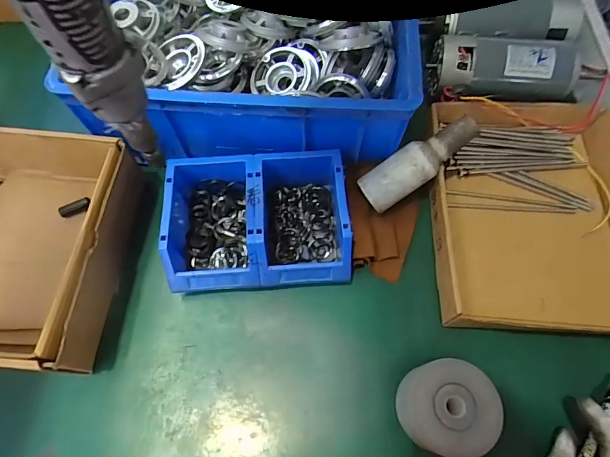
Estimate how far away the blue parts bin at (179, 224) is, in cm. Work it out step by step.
Edge pixels: (209, 157), (209, 291)
Physical size ≈ 16.5 cm
Size in the image = 291 − 157 = 134 px
Focal length ≈ 400 px
Distance = focal length × physical size ÷ size in the image = 400 × 16.5 ÷ 134 = 49.3 cm
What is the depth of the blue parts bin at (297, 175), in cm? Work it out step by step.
Edge pixels: (303, 152), (303, 284)
Physical size ≈ 16.6 cm
Size in the image = 284 − 152 = 132 px
Distance = focal length × physical size ÷ size in the image = 400 × 16.6 ÷ 132 = 50.3 cm
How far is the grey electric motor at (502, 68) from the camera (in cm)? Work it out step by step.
Edge pixels: (425, 66), (578, 72)
Physical size ≈ 21.1 cm
Size in the image = √((578 − 425)² + (72 − 66)²) = 153 px
Distance = focal length × physical size ÷ size in the image = 400 × 21.1 ÷ 153 = 55.2 cm
